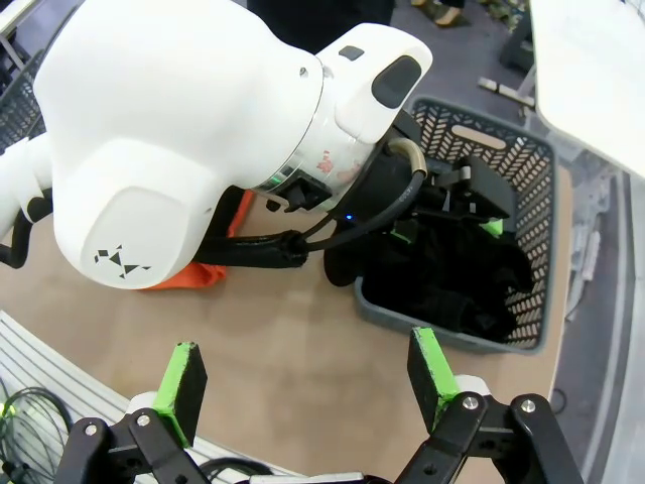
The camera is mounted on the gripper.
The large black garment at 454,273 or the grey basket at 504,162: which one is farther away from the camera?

The grey basket.

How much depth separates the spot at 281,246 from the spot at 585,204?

Approx. 122.4 centimetres.

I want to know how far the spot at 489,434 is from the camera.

Approx. 8.5 centimetres.

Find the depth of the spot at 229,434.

Approx. 43.3 centimetres.

